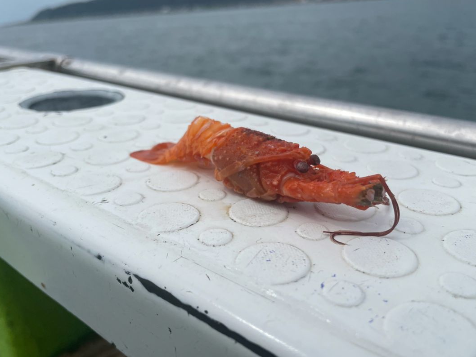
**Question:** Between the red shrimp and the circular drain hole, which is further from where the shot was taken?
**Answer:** The circular drain hole

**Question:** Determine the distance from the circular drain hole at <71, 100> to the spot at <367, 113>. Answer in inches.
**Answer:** 7 inches

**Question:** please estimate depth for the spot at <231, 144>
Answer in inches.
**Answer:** 7 inches

